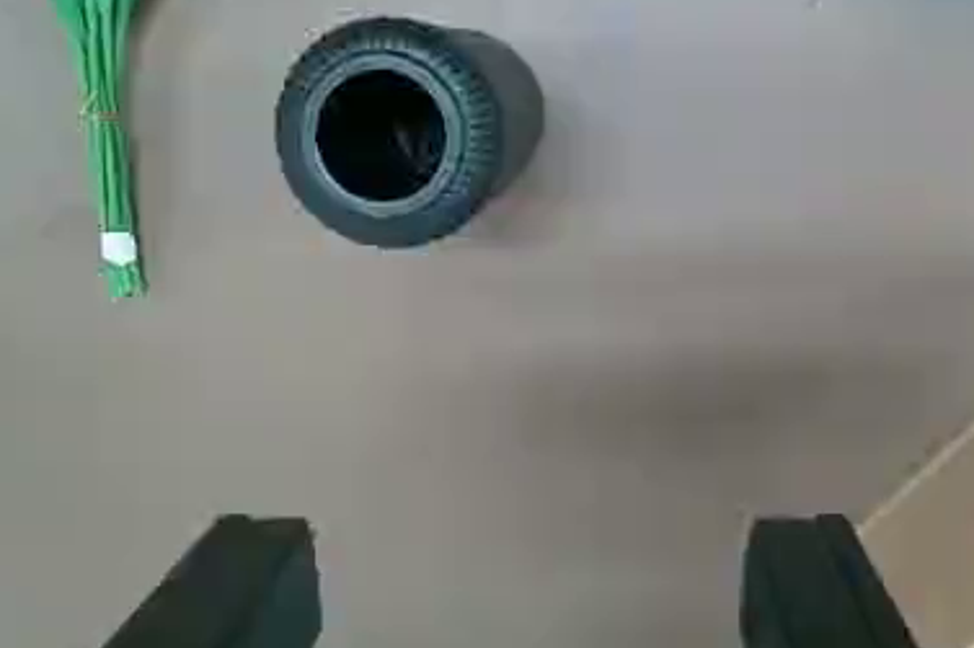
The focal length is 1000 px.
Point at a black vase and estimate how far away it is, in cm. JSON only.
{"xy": [406, 117], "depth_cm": 47.4}
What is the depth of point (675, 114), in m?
0.59
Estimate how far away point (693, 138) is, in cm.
58.8
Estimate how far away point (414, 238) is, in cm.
40.6
